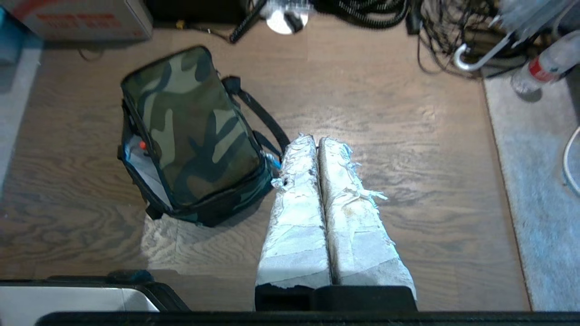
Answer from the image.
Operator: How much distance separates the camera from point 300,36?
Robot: I'd estimate 31.3 inches.
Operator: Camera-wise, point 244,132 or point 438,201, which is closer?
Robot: Point 244,132, it seems.
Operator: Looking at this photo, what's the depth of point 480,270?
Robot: It's roughly 24.7 inches from the lens.
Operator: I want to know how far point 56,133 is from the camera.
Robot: I'd estimate 28.7 inches.
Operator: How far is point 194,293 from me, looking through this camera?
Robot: The depth is 24.6 inches.
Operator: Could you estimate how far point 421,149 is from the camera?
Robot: I'd say 27.7 inches.
